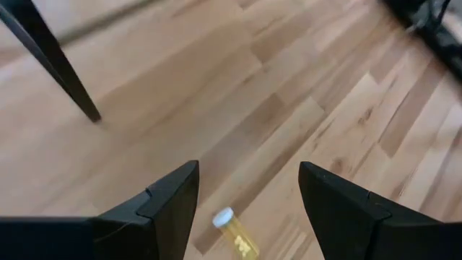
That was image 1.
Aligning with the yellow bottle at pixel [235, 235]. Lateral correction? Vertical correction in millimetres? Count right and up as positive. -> (-7, -165)
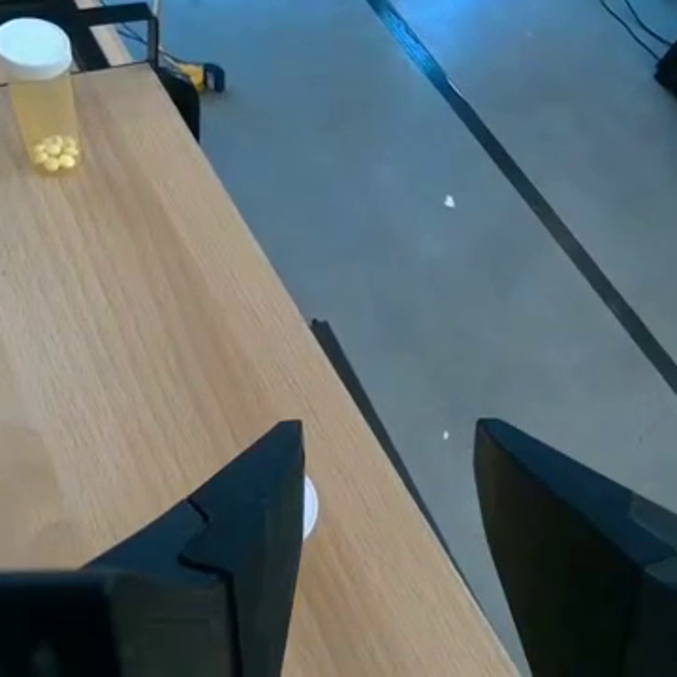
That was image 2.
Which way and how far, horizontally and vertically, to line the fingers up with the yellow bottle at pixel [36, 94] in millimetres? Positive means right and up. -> (-132, +62)
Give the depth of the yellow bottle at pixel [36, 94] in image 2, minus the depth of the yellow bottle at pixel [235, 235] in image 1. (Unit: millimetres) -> -51
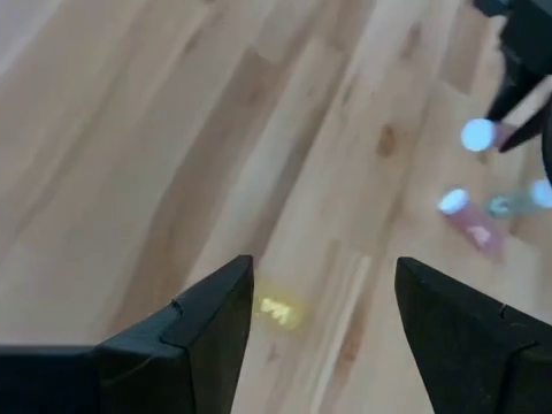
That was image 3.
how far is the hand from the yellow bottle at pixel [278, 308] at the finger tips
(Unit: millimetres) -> 188
